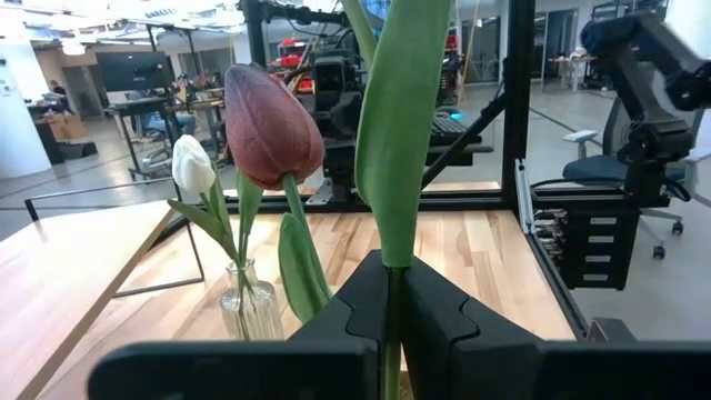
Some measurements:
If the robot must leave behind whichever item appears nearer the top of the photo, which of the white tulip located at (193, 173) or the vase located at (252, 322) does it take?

the vase

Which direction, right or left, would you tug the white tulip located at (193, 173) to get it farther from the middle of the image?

left

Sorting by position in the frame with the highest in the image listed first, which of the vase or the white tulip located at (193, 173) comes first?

the white tulip

